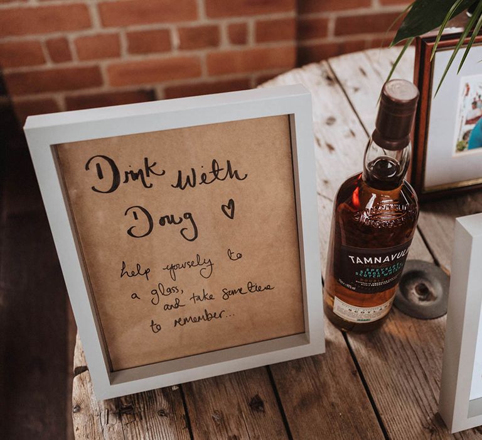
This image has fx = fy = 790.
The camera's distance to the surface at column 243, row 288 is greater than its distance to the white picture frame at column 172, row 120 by 4.7 inches.
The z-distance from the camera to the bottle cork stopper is 28.3 inches.
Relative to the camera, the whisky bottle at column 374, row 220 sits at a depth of 32.7 inches.
